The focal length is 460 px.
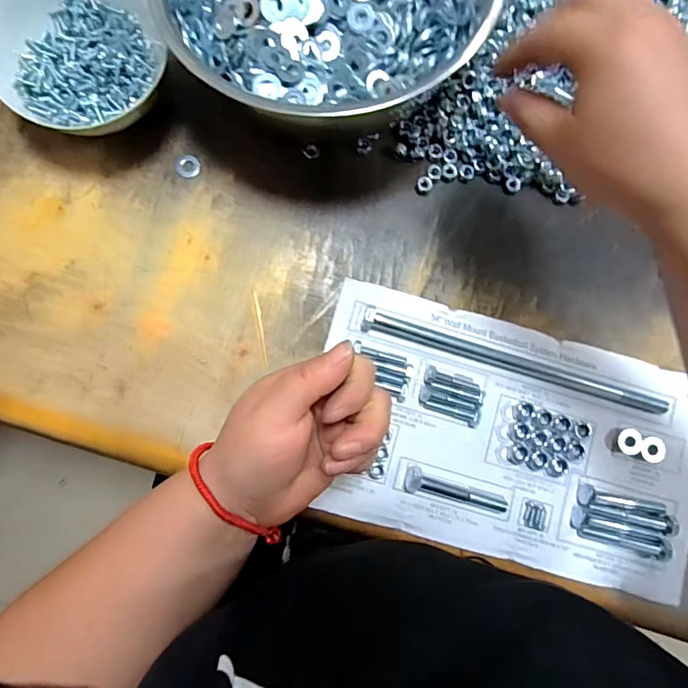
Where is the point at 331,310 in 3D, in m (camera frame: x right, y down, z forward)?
(-0.010, -0.028, 0.384)

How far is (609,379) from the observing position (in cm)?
39.4

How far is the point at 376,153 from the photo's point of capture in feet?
1.315

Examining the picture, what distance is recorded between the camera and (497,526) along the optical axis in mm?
373

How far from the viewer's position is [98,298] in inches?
14.51

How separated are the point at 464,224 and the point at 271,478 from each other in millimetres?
279

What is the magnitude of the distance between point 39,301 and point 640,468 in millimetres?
514

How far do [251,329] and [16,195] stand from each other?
8.68 inches

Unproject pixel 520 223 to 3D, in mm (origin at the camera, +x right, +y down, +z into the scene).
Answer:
(154, -105, 405)

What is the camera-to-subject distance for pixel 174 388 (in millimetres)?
367

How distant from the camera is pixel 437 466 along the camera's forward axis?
1.233 ft

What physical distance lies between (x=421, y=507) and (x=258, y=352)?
0.601 feet

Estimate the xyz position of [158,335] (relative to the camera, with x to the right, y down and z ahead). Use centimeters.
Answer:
(-15.2, -0.6, 37.0)

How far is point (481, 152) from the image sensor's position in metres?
0.400

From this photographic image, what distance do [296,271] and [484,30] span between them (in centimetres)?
21.7

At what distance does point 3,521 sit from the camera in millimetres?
990

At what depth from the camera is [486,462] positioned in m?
0.379

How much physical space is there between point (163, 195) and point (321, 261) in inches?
5.67
